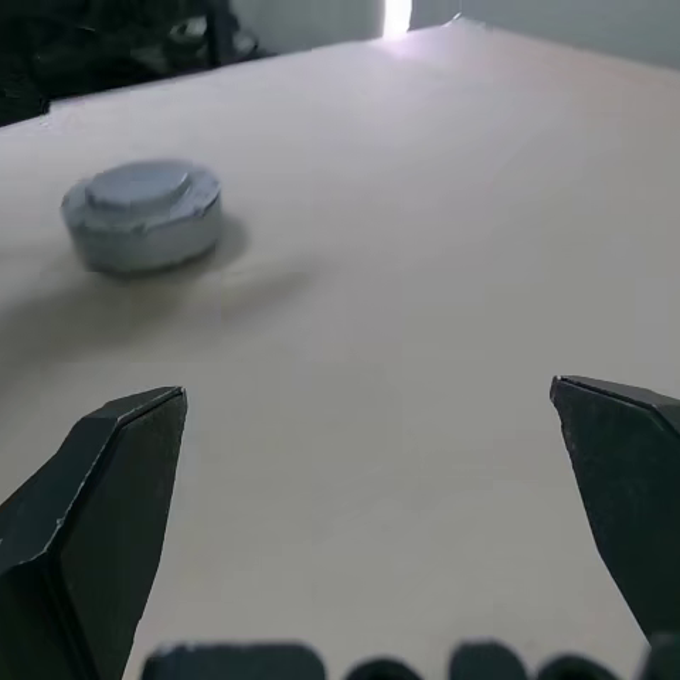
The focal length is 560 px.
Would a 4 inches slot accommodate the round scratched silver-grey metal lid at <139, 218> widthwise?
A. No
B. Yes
B.
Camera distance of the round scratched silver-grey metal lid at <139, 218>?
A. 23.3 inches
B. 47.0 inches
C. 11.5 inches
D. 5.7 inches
C.
